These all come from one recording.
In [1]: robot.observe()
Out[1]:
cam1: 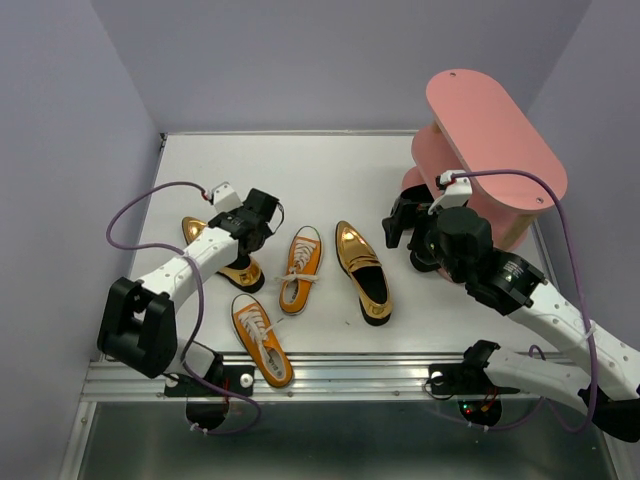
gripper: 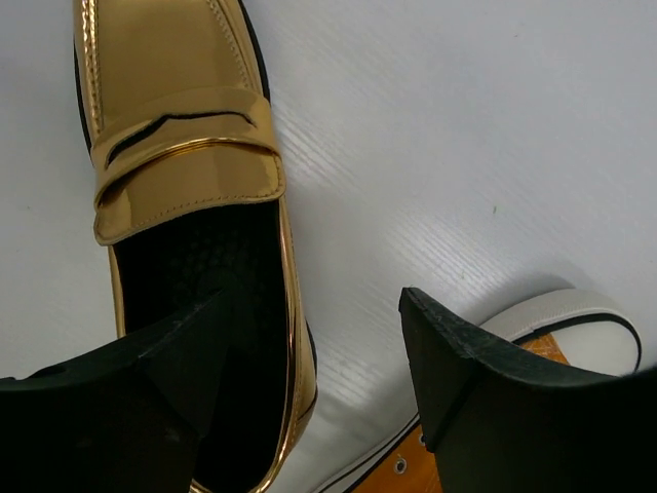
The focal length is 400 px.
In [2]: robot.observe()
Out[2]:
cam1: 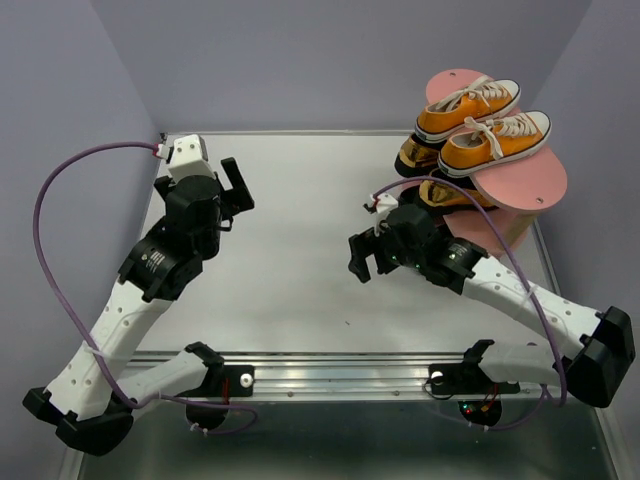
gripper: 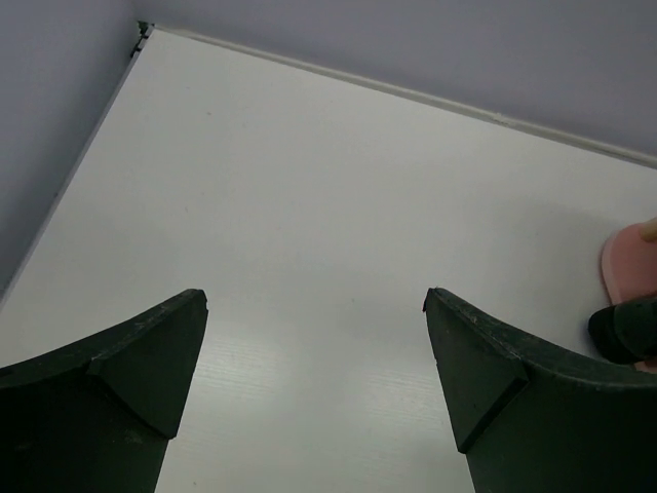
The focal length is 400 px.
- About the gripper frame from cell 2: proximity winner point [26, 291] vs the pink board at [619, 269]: point [26, 291]
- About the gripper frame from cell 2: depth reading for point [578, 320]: 22 inches
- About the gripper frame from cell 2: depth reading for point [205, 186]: 21 inches
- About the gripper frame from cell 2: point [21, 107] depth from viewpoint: 18 inches
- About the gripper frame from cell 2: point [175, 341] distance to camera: 5 inches
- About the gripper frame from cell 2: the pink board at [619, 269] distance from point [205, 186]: 23 inches
